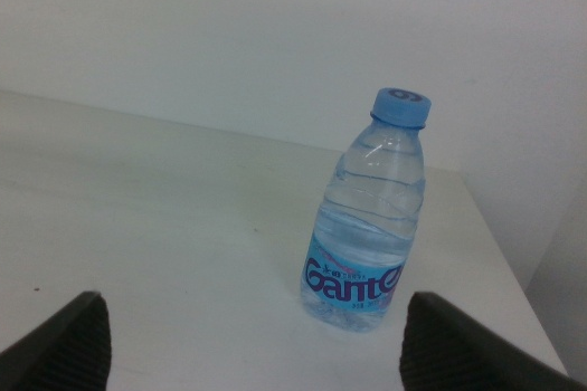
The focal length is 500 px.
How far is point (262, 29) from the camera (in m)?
0.593
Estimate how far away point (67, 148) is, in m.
0.546
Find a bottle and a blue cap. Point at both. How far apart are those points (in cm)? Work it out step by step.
Bottle: at (369, 210), depth ~ 31.4 cm
Blue cap: at (401, 107), depth ~ 29.0 cm
Gap across the image ~ 6.1 cm
Depth gap = 31.4 - 29.0 = 2.4 cm
Straight-line distance = sqrt(gap across the image**2 + depth gap**2) = sqrt(6.1**2 + 2.4**2) = 6.6 cm
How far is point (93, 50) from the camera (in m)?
0.633
